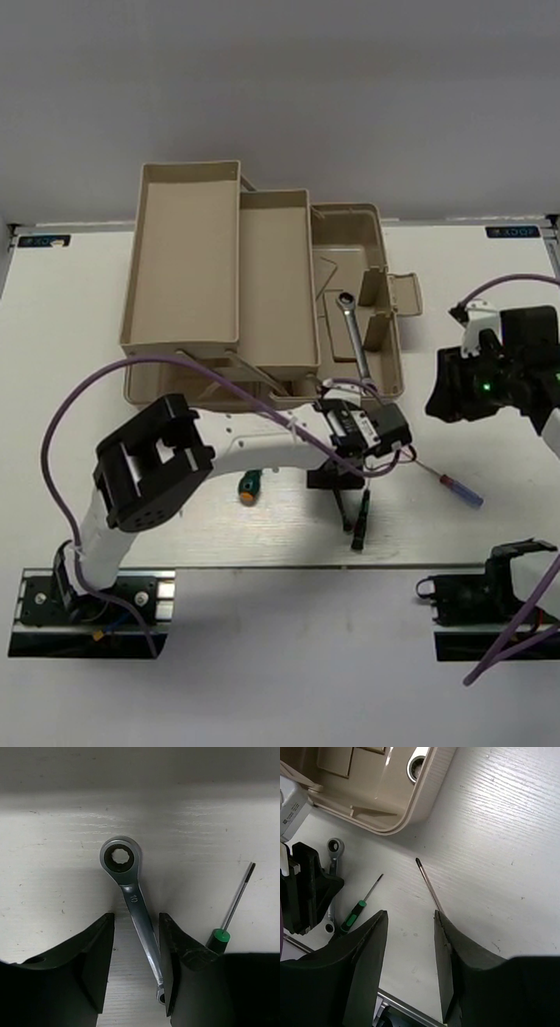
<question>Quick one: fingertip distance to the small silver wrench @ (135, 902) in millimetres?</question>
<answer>12 mm</answer>
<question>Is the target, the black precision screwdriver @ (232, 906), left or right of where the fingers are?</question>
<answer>right</answer>
